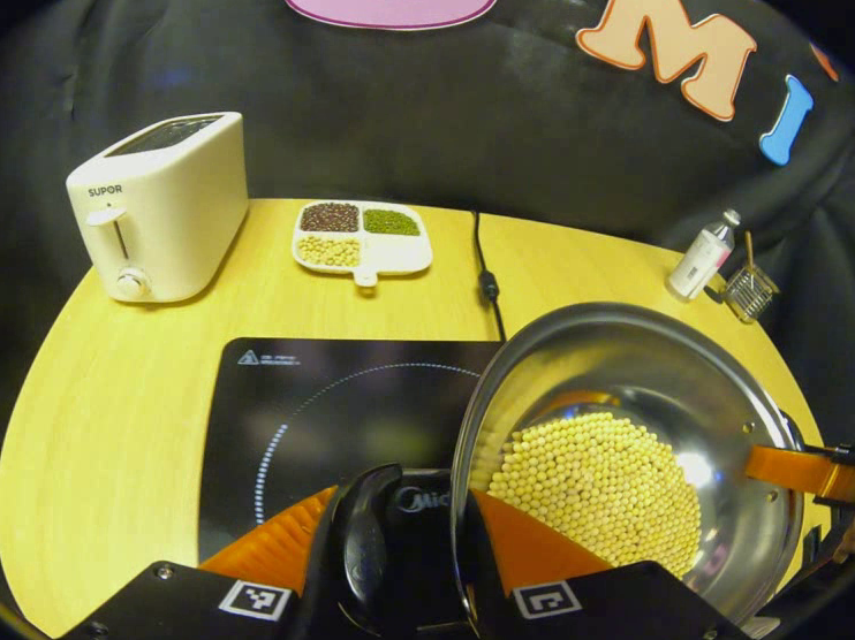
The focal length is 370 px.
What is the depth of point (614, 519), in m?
0.173
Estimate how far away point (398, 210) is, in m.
0.464
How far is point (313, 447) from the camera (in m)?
0.196
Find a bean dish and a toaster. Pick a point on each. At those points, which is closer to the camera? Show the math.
Bean dish: pixel (361, 236), depth ~ 40.4 cm
Toaster: pixel (163, 205), depth ~ 22.0 cm
Depths: 22.0 < 40.4
Answer: toaster
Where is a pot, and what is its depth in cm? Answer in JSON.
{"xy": [623, 435], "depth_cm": 21.5}
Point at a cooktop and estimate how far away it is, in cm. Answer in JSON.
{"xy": [334, 413], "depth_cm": 21.4}
